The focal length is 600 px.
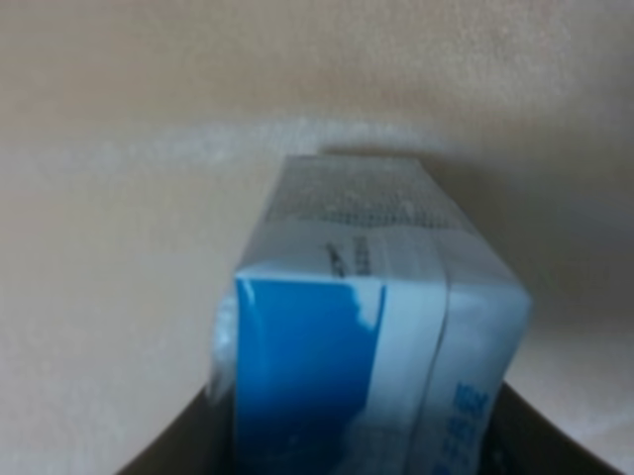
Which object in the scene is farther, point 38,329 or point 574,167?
point 38,329

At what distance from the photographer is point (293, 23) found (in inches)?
7.89

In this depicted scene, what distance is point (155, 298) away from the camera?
22.8cm

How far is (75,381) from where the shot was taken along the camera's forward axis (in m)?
0.239

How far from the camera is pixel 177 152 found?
213mm

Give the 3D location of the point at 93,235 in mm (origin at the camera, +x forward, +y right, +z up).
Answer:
(222, -82, 0)

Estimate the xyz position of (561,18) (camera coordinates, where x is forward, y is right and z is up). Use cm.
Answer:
(19.8, 7.9, 7.0)

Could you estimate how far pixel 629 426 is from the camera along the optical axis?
0.236 meters

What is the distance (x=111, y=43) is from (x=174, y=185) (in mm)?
52

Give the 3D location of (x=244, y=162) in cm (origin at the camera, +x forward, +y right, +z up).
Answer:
(21.3, -2.6, 2.6)

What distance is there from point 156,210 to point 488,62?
126 mm

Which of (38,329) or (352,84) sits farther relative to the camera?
(38,329)

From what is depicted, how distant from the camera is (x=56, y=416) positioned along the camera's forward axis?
243 millimetres

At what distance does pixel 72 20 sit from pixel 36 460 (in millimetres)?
174

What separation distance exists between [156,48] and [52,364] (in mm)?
128

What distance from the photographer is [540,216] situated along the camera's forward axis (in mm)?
215

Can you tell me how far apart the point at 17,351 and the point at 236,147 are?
11.9 cm

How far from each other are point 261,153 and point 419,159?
0.056 meters

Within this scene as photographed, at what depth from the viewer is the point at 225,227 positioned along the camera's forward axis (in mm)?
220

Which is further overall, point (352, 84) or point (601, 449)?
point (601, 449)

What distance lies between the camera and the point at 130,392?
0.239 metres
